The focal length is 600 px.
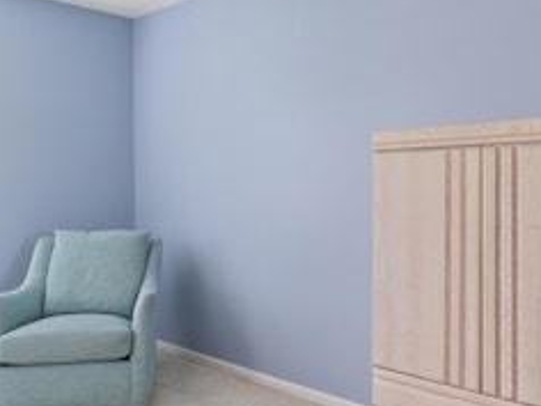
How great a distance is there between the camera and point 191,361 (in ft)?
14.1

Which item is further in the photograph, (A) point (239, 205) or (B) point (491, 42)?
(A) point (239, 205)

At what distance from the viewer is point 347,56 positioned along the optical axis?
3.25 m

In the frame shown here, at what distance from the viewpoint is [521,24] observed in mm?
2521

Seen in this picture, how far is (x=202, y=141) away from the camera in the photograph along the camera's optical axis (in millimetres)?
4205

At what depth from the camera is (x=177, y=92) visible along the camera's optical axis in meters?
4.40

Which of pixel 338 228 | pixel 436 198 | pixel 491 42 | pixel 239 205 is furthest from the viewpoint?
pixel 239 205

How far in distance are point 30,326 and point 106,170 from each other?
5.13 feet

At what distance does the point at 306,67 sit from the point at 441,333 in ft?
6.05

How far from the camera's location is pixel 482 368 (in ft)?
6.75

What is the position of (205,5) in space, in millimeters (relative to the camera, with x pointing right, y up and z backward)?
(-421, 1340, -4153)

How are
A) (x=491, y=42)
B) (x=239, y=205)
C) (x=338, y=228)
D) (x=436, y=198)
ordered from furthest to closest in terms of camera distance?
(x=239, y=205)
(x=338, y=228)
(x=491, y=42)
(x=436, y=198)

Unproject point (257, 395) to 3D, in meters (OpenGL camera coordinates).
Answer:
(-0.05, -1.12, -3.55)

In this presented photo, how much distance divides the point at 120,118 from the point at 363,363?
2712 mm

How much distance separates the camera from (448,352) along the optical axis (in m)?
2.17

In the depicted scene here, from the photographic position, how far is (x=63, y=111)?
445cm

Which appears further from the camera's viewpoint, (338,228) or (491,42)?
(338,228)

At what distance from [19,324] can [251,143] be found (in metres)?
1.69

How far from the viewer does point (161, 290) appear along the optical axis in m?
4.57

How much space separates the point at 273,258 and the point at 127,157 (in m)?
1.72

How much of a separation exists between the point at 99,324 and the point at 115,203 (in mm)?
1512

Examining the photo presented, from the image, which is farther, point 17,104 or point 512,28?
point 17,104

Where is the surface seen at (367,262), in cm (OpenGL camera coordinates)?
(53, -31, -314)
